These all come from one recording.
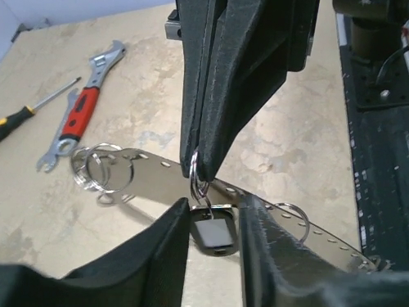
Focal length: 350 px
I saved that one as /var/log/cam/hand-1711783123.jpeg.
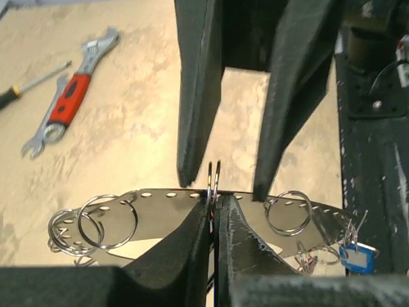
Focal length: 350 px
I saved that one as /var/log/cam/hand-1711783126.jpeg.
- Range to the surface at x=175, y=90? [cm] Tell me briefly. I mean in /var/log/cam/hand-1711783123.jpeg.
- 55.6 cm from the camera.
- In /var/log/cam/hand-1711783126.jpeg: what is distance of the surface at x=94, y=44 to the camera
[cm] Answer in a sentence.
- The depth is 63.8 cm.
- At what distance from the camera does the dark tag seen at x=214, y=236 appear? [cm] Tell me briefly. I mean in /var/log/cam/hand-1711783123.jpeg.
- Around 15.2 cm.
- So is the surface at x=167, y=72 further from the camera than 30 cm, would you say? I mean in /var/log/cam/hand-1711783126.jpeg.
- yes
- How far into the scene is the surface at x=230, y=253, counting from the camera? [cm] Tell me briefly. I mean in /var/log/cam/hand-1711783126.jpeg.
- About 9.0 cm.
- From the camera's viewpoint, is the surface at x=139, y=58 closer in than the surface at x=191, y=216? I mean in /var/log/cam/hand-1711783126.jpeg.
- no
